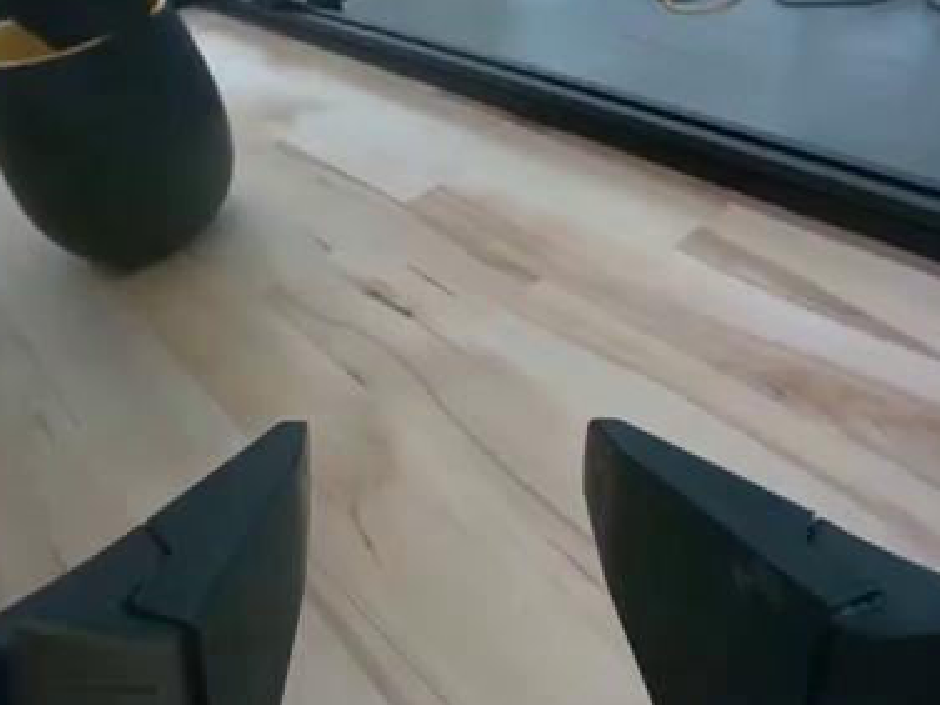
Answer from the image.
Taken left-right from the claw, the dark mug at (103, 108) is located 12.0 cm left.
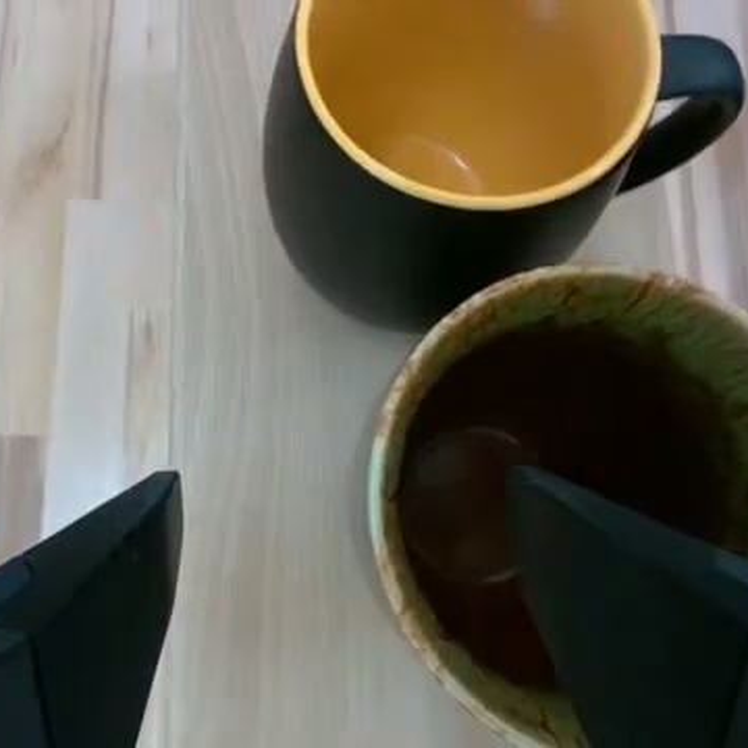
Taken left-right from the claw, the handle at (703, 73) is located 10.8 cm right.
